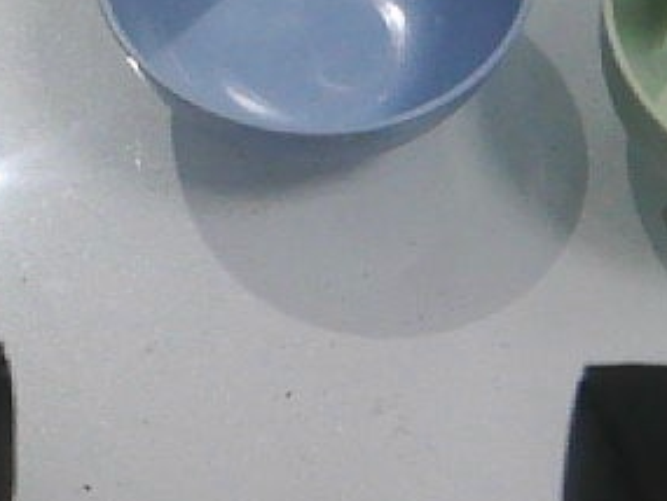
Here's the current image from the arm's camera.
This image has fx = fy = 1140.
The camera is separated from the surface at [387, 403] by 34 centimetres.
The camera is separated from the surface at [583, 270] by 36 centimetres.
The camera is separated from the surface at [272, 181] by 37 centimetres.
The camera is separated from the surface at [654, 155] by 33 centimetres.
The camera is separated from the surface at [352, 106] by 38 centimetres.
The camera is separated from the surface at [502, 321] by 35 centimetres.
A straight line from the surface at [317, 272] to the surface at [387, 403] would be 5 centimetres long.
